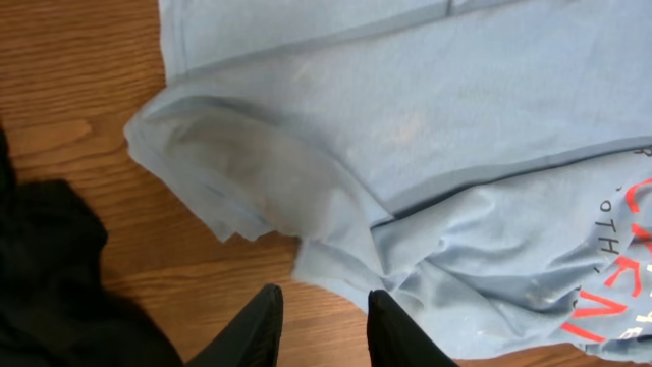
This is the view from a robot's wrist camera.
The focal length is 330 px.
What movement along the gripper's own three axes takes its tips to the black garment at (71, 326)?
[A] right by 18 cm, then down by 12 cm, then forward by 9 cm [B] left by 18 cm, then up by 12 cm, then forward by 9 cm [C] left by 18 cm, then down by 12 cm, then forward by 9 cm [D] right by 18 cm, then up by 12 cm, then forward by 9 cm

[C] left by 18 cm, then down by 12 cm, then forward by 9 cm

